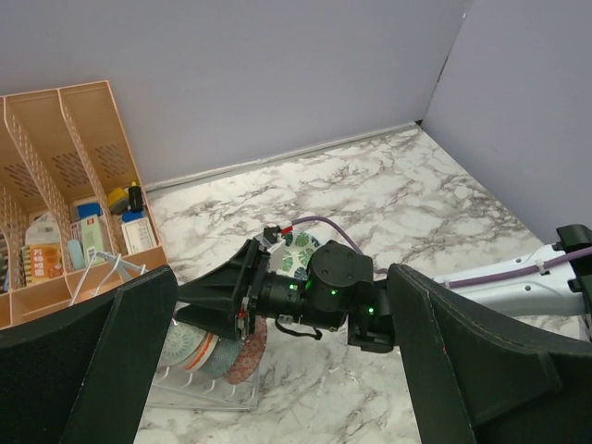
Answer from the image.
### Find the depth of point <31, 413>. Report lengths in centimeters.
7.0 cm

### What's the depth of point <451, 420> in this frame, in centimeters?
8.9 cm

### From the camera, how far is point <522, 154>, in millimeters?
892 mm

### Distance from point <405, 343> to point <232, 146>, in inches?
32.5 in

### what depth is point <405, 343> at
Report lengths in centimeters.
12.6 cm

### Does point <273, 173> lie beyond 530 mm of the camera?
yes

